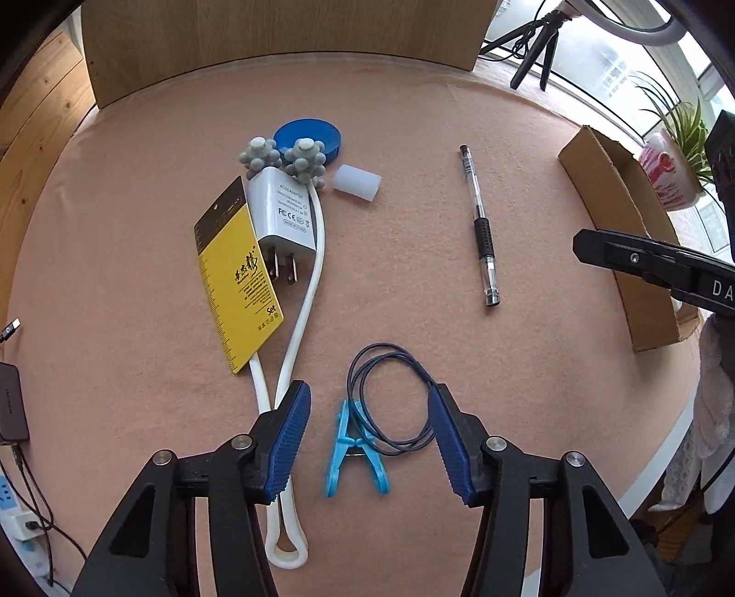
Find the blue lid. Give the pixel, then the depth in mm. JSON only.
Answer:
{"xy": [309, 132], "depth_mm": 174}

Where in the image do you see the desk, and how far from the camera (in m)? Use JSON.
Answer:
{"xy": [413, 183], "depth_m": 0.192}

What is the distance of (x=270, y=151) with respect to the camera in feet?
0.427

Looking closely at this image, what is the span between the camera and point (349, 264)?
16.5 centimetres

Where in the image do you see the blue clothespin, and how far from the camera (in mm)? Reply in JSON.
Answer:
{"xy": [353, 452], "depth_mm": 137}

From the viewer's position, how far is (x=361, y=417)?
0.452 feet

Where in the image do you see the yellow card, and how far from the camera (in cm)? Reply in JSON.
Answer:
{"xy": [239, 271], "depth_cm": 12.9}

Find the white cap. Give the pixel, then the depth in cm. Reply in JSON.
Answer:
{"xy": [356, 183], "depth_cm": 16.9}

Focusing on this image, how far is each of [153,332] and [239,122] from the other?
0.183 m

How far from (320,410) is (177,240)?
0.140 metres

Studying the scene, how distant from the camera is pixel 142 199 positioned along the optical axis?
0.495 feet

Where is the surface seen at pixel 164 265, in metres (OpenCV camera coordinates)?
(-0.130, -0.030, 0.143)

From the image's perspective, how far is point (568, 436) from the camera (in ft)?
0.531

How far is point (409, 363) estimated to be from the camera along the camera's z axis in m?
0.156

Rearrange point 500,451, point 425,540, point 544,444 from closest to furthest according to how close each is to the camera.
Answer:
point 500,451
point 425,540
point 544,444

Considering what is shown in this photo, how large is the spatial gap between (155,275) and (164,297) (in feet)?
0.060

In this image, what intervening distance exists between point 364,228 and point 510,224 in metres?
0.122

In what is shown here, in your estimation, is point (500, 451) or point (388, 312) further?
point (388, 312)

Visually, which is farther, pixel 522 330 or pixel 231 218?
pixel 522 330

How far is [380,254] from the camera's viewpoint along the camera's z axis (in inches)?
6.72

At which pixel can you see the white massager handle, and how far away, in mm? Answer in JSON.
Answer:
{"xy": [299, 331], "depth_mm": 139}

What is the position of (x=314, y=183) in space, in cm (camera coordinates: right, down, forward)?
(-3.5, -8.2, 16.3)

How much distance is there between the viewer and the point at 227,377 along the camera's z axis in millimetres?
136
